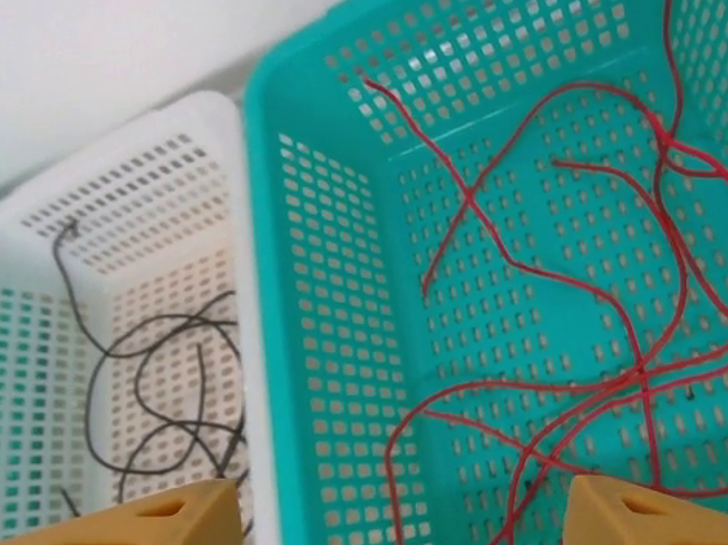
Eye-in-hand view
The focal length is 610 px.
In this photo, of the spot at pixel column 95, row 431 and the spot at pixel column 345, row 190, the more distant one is the spot at pixel column 95, row 431.
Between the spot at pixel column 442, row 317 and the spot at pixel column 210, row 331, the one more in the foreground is the spot at pixel column 442, row 317.
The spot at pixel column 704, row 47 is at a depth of 29.8 centimeters.
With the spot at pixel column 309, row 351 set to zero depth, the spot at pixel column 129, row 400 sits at 16.8 centimeters.
